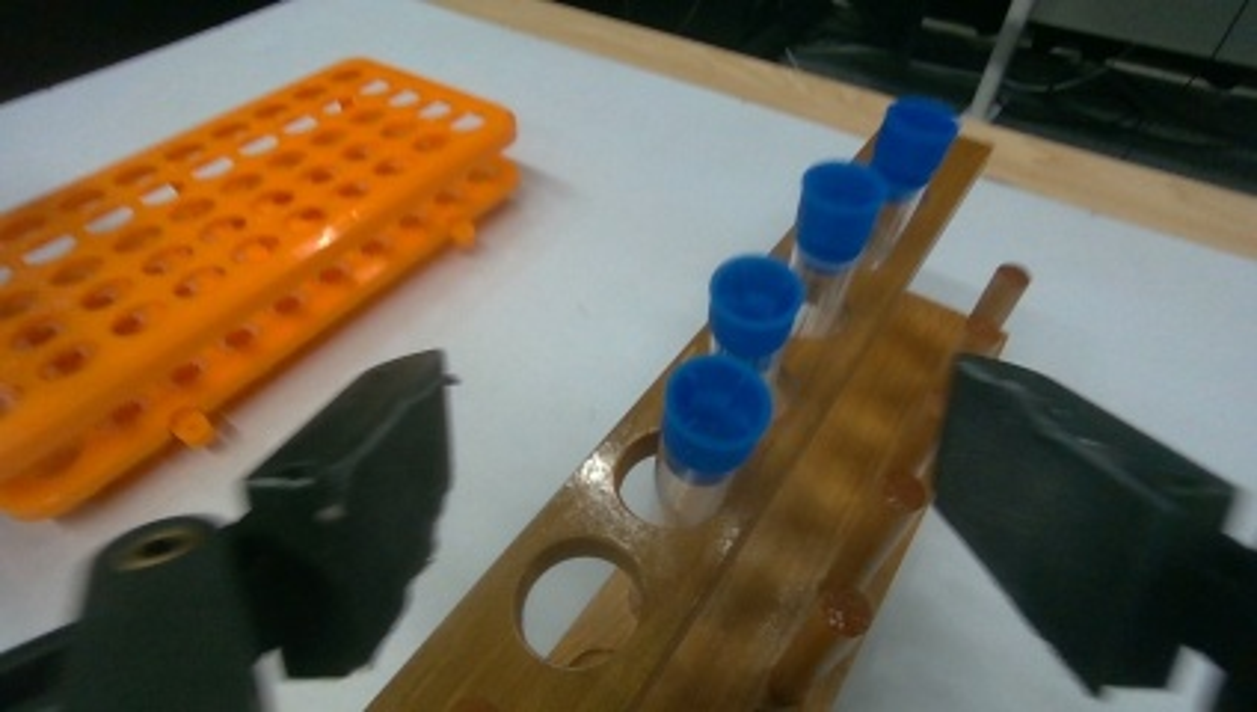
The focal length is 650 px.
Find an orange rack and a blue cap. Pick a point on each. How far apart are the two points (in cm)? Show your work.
Orange rack: at (197, 256), depth ≈ 23.8 cm
Blue cap: at (718, 399), depth ≈ 10.0 cm
Gap across the image ≈ 17.9 cm
Depth gap = 23.8 − 10.0 = 13.8 cm
Total distance = √(gap across the image² + depth gap²) = √(17.9² + 13.8²) = 22.6 cm
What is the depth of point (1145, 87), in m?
1.650
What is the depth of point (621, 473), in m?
0.133
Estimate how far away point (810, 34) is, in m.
1.896
